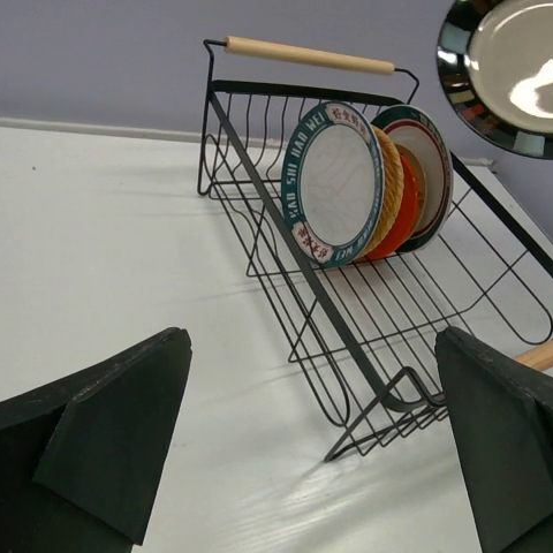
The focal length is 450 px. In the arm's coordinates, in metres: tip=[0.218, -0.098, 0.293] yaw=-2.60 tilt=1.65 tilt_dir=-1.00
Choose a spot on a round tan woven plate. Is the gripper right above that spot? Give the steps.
Round tan woven plate: at (392, 160)
Spot straight below the gripper: (201, 546)
Gap right in the picture ≈ 0.128 m
Gap up in the picture ≈ 0.376 m
Picture right, in the arm's axes = (cos(yaw), sin(yaw)) = (cos(-2.60), sin(-2.60)) = (-0.857, -0.516)
Picture up, in the arm's axes = (-sin(yaw), cos(yaw)) = (0.516, -0.857)
Move = gap right × picture right + gap up × picture up = 0.128 × (-0.857, -0.516) + 0.376 × (0.516, -0.857) = (0.084, -0.388) m
Target = tip + move = (0.218, -0.098) + (0.084, -0.388) = (0.302, -0.486) m
Distance to move = √(0.084² + (-0.388)²) = 0.397 m
Lined up (within 0.02 m)? 0.397 ≥ 0.02, so no
